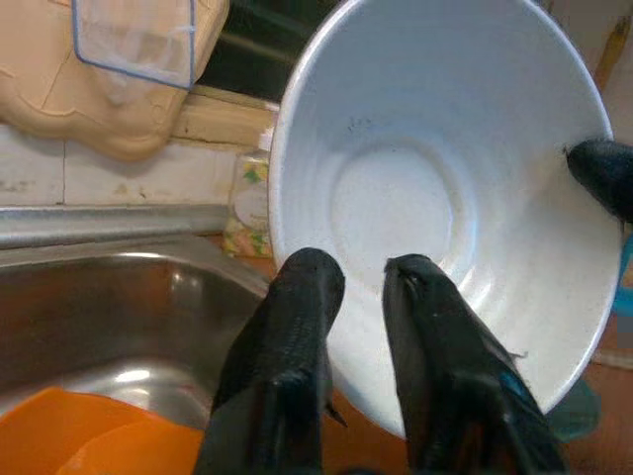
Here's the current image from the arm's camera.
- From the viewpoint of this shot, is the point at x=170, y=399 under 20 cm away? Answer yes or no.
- No.
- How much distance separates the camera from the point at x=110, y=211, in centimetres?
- Around 45.0 cm.
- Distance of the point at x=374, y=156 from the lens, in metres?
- Looks like 0.166 m.
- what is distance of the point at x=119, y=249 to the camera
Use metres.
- It's 0.400 m away.
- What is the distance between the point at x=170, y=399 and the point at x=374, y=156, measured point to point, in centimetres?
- About 37.5 cm apart.
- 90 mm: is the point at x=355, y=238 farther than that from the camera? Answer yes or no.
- Yes.
